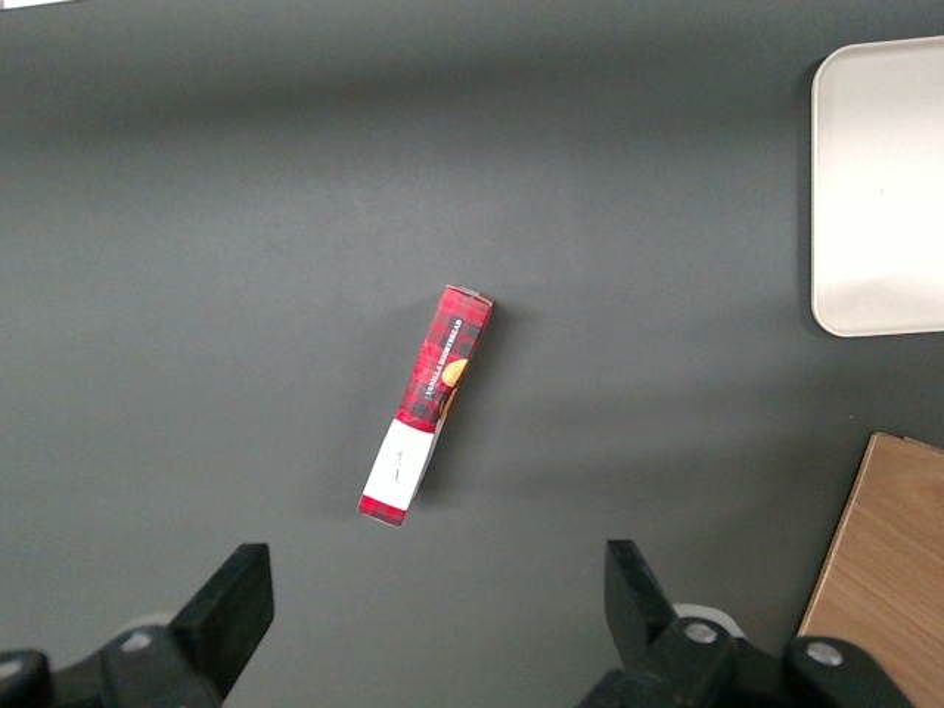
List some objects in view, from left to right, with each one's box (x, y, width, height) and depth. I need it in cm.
red plaid snack box: [358, 286, 135, 241], 48.6 cm
white plastic tray: [813, 37, 131, 299], 51.1 cm

